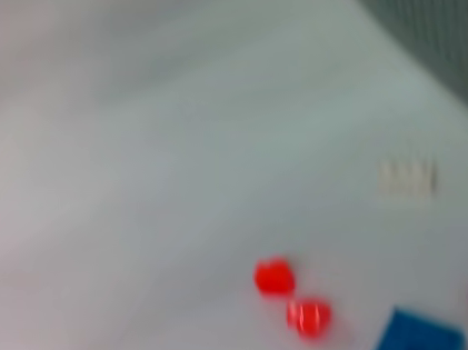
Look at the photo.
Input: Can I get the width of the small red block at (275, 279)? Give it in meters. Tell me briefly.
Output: Around 0.019 m across.
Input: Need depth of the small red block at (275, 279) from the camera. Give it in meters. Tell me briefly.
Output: Its depth is about 0.320 m.
